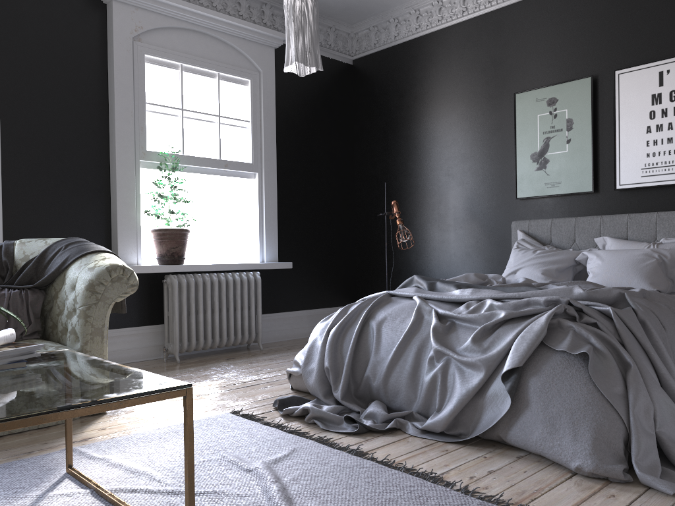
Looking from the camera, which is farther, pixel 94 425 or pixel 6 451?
pixel 94 425

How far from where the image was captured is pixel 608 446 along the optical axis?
2511 mm

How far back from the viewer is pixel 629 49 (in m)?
5.17

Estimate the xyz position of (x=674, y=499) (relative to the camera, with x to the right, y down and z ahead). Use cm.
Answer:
(131, 91, 228)

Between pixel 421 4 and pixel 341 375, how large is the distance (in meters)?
4.86

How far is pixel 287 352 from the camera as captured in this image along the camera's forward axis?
19.4ft

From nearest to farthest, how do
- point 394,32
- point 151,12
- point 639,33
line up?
point 639,33 → point 151,12 → point 394,32

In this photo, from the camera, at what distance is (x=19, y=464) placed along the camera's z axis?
277 cm

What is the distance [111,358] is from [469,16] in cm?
506

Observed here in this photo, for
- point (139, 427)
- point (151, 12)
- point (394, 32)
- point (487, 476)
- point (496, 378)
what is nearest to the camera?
point (487, 476)

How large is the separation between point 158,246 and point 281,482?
354 centimetres

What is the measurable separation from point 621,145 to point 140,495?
479cm

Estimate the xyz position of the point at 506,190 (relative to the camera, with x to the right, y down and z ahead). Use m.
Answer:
(1.75, -0.77, 6.06)

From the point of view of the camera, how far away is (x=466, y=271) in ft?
21.1

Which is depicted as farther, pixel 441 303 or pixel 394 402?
pixel 441 303

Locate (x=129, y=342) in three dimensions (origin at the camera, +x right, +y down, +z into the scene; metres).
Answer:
(-1.96, 0.73, 5.50)

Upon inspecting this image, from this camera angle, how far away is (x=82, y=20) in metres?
5.22

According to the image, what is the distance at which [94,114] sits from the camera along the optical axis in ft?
17.4

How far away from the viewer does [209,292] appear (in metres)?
5.68

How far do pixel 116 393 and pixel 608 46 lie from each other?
5.28 m

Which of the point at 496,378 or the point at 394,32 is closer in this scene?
the point at 496,378

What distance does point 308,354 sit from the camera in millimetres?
3898

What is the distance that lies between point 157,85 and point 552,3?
3904mm
